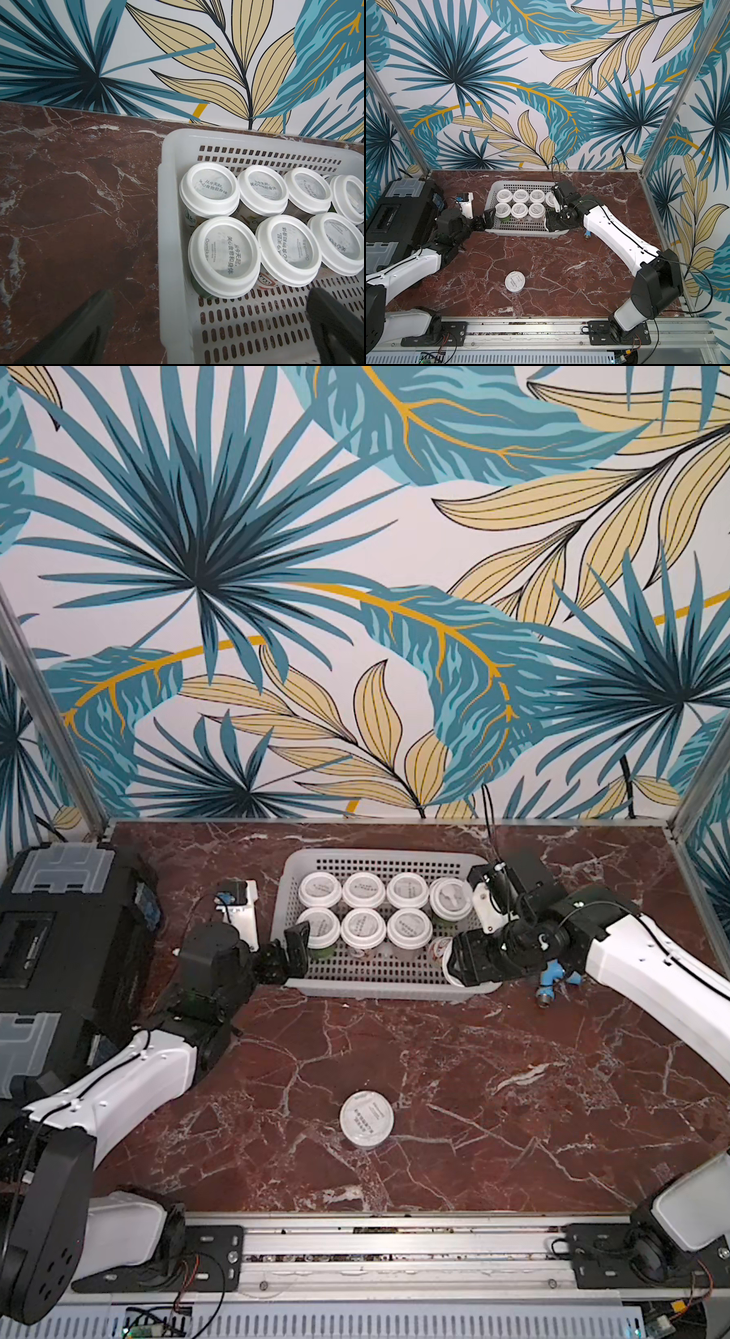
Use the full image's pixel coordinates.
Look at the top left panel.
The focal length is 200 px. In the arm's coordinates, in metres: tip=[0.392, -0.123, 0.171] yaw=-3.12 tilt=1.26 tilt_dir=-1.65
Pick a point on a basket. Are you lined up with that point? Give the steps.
Basket: pixel (169, 205)
Where the gripper would land if it went straight down: (185, 323)
Error right in the image ≈ -0.022 m
Error up in the image ≈ 0.082 m
Image right, in the arm's axes = (cos(yaw), sin(yaw)) = (cos(-3.12), sin(-3.12)) = (-1.000, -0.022)
Image up, in the arm's axes = (-sin(yaw), cos(yaw)) = (0.022, -1.000)
Move = error right × image right + error up × image up = -0.022 × (-1.000, -0.022) + 0.082 × (0.022, -1.000) = (0.024, -0.082) m
Target = tip + move = (0.392, -0.123) + (0.024, -0.082) = (0.416, -0.205) m
Length of the move = √(0.024² + (-0.082)²) = 0.085 m
Lined up (within 0.02 m)? 0.085 ≥ 0.02, so no
